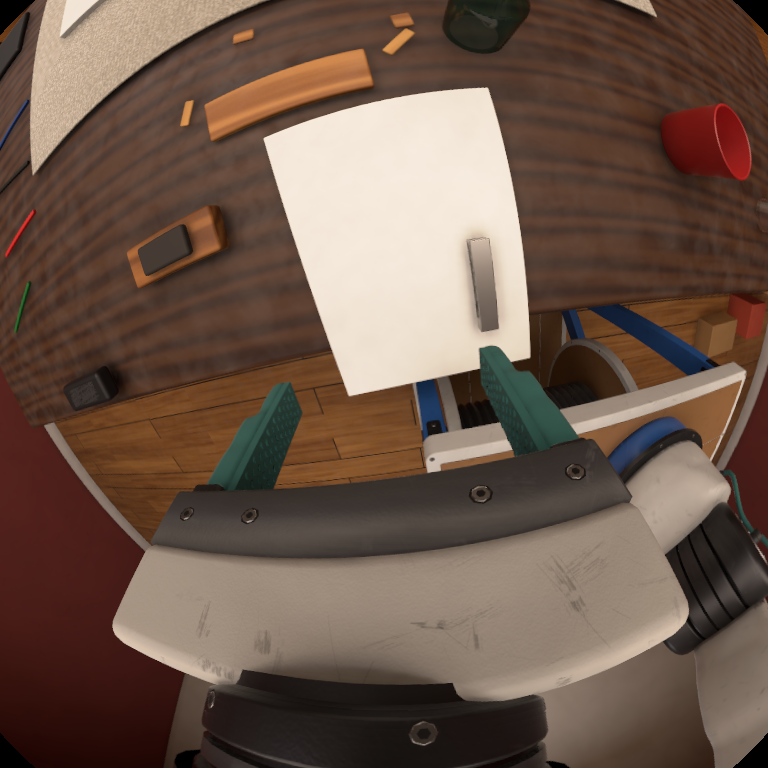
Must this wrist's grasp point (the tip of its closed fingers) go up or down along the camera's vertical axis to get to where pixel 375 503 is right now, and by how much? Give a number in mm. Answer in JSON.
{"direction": "down", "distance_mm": 25}

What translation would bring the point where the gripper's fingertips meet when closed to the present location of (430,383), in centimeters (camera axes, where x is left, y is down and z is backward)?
(-6.7, 0.0, -30.1)

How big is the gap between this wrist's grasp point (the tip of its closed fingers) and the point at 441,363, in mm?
202

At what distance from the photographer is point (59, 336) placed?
1.059ft

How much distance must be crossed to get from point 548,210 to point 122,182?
491mm

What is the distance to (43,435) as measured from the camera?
1318 mm

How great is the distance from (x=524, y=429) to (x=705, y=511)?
0.32 m

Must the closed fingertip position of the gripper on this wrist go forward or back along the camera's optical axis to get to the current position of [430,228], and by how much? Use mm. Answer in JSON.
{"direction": "forward", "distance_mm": 116}

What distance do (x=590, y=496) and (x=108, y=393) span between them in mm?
519

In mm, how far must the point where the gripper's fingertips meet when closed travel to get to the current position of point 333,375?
1061

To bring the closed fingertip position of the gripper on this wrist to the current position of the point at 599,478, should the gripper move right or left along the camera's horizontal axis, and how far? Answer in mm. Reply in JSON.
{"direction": "right", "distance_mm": 43}

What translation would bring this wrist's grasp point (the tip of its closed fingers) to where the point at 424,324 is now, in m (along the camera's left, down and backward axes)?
(-0.041, -0.061, -0.167)

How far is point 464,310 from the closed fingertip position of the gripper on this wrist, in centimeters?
19.4

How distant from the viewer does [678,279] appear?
10.74 inches

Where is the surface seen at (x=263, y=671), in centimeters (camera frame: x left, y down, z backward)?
(1.8, 4.4, -3.1)

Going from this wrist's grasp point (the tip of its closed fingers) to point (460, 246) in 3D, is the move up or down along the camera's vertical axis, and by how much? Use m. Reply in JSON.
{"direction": "up", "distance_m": 0.132}

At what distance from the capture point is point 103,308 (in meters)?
0.31

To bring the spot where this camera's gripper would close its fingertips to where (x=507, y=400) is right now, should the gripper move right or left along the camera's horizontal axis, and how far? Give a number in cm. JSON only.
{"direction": "right", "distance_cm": 4.3}

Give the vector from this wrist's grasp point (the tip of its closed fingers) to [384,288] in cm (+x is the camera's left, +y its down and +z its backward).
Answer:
(0.0, -9.4, -14.8)

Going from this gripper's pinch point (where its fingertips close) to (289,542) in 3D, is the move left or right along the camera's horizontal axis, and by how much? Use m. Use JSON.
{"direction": "left", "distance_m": 0.019}
